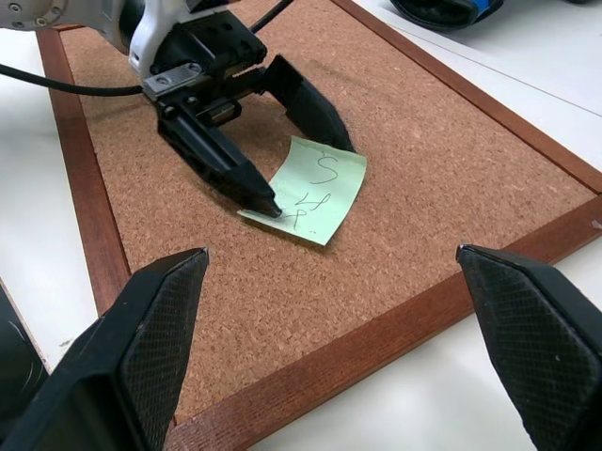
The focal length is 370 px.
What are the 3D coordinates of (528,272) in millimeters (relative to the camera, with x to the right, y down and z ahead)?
(48, 10, 76)

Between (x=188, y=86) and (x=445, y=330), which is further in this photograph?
(x=188, y=86)

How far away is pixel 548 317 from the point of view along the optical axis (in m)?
0.067

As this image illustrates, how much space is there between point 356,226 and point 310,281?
4.2 cm

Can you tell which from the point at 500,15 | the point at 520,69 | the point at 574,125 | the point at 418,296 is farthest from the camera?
the point at 500,15

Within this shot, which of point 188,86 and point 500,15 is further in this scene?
point 500,15

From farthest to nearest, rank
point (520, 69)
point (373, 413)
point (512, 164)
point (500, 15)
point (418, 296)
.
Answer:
point (500, 15)
point (520, 69)
point (512, 164)
point (418, 296)
point (373, 413)

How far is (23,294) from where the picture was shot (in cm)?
17.6

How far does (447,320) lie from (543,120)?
0.202 m

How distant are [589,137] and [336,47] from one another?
20.7 cm

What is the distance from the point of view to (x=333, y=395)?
14.6 cm

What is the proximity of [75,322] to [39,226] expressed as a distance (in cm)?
6.8

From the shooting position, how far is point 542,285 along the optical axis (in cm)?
7.2

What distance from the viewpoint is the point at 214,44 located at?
0.183m

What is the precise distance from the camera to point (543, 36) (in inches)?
14.06

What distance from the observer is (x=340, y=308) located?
16.9cm

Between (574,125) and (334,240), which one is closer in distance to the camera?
(334,240)

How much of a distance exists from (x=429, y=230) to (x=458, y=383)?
7.7 centimetres

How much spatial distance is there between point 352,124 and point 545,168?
12.5 cm

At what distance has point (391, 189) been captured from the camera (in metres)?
0.216

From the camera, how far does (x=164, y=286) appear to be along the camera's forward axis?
0.244ft

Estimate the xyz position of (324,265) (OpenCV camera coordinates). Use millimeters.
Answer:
(14, 20, 184)

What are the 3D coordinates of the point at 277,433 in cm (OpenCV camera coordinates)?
(-0.8, 8.1, 14.2)
